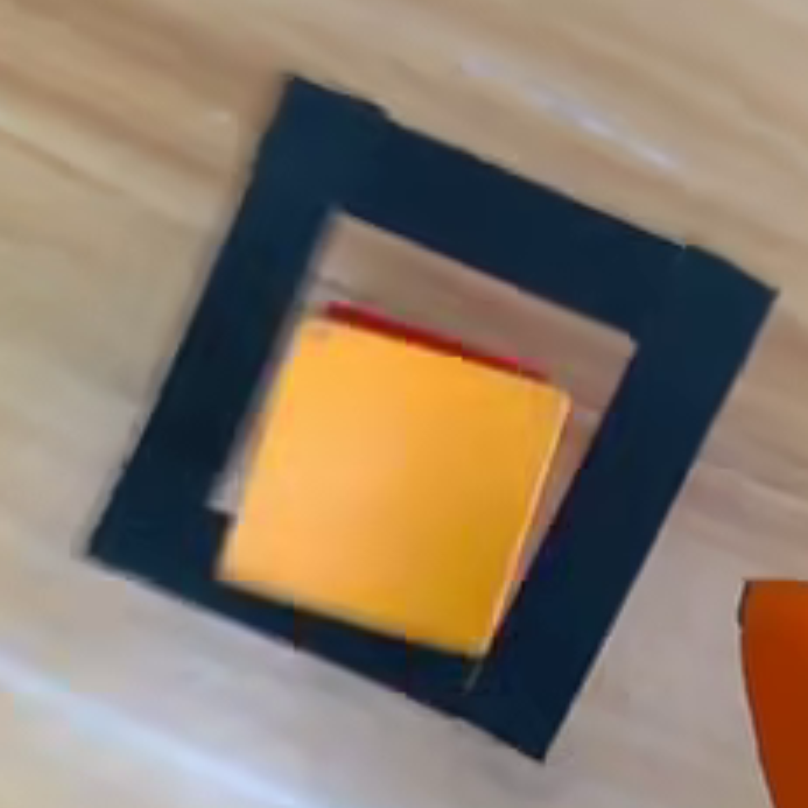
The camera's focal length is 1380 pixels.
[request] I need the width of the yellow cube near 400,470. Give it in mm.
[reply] I'd put it at 40 mm.
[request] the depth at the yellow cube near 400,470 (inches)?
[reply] It's roughly 7.4 in from the lens.
